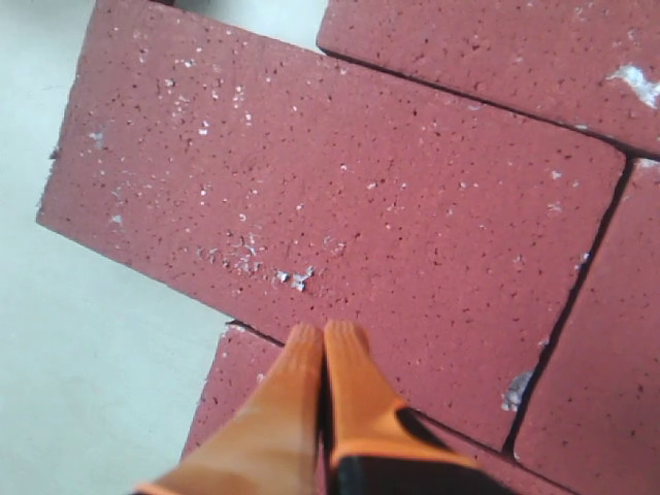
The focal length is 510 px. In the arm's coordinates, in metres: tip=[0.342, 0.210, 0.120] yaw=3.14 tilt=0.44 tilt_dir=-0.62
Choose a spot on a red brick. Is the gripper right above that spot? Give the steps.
Red brick: pixel (225, 160)
Going straight down, the gripper lands at: (403, 286)
Error right in the image ≈ -0.081 m
Error up in the image ≈ 0.048 m
Image right, in the arm's axes = (cos(yaw), sin(yaw)) = (cos(3.14), sin(3.14)) = (-1.000, 0.002)
Image up, in the arm's axes = (-sin(yaw), cos(yaw)) = (-0.002, -1.000)
Move = error right × image right + error up × image up = -0.081 × (-1.000, 0.002) + 0.048 × (-0.002, -1.000) = (0.081, -0.048) m
Target = tip + move = (0.342, 0.210) + (0.081, -0.048) = (0.423, 0.162) m
Length of the move = √(0.081² + (-0.048)²) = 0.094 m
Lined up (within 0.02 m)? 0.094 ≥ 0.02, so no
